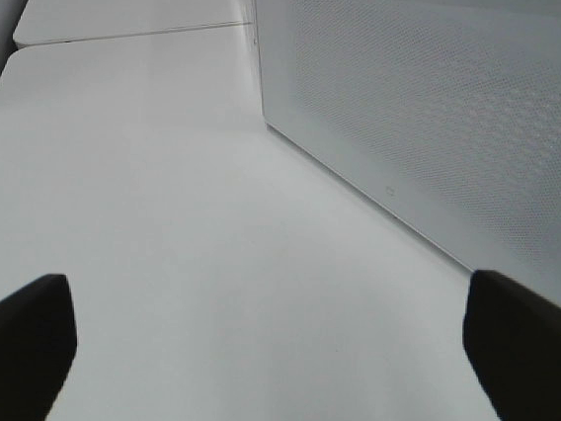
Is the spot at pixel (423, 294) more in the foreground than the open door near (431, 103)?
No.
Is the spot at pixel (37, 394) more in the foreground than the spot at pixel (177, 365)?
Yes.
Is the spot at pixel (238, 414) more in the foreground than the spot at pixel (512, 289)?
No.
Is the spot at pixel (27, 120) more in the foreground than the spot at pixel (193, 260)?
No.
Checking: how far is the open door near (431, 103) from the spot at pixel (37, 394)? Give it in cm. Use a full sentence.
The distance from the open door near (431, 103) to the spot at pixel (37, 394) is 28.3 centimetres.
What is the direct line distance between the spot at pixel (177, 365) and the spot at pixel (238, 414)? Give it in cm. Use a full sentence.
Measured point to point, the spot at pixel (177, 365) and the spot at pixel (238, 414) are 5.8 centimetres apart.
